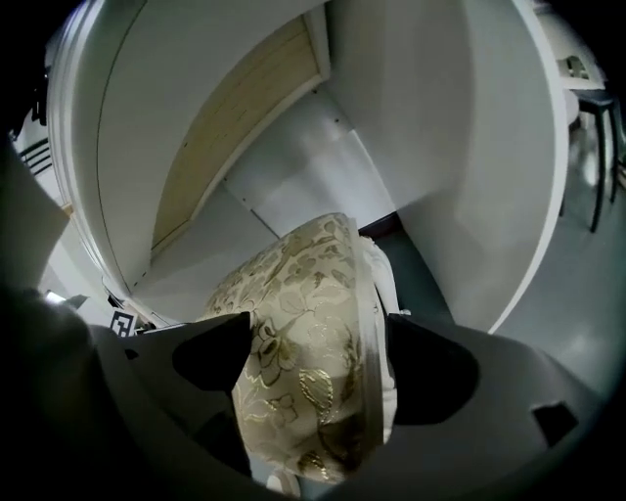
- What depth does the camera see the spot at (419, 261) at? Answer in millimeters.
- 504 mm.
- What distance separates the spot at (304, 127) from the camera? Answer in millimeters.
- Depth: 455 mm.
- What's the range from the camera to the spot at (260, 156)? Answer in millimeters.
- Around 533 mm.
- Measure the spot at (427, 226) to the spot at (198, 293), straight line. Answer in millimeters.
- That's roughly 675 mm.
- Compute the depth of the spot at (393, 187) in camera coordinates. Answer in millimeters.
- The depth is 445 mm.
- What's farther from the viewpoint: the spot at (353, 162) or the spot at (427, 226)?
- My answer is the spot at (353, 162).
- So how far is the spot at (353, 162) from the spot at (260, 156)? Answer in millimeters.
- Somewhere around 374 mm.
